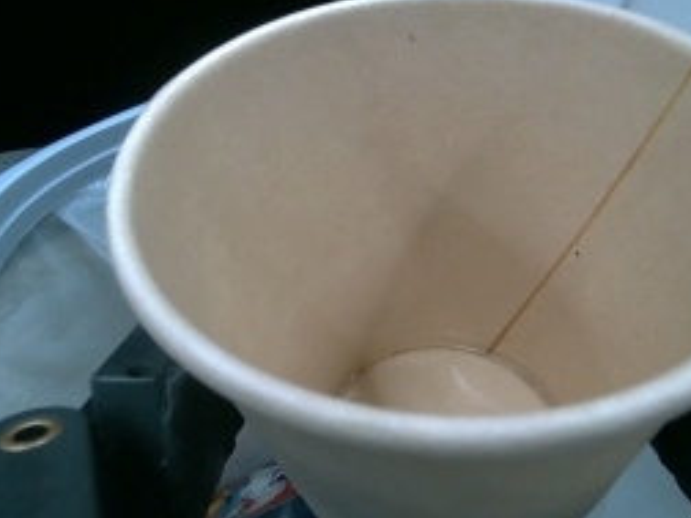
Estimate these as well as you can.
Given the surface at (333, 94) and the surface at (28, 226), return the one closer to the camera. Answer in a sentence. Pretty sure it's the surface at (333, 94).
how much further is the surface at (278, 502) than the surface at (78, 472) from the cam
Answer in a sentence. It's 244 millimetres deeper.
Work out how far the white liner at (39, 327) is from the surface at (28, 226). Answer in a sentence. It comes to 27 millimetres.
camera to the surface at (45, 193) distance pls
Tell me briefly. Looks like 155 millimetres.
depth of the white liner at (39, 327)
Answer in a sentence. It's roughly 158 millimetres from the lens.
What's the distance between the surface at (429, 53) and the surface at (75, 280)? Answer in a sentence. I get 121 millimetres.
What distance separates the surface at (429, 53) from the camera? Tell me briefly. Estimated at 95 millimetres.
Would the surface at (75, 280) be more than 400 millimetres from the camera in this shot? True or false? False.
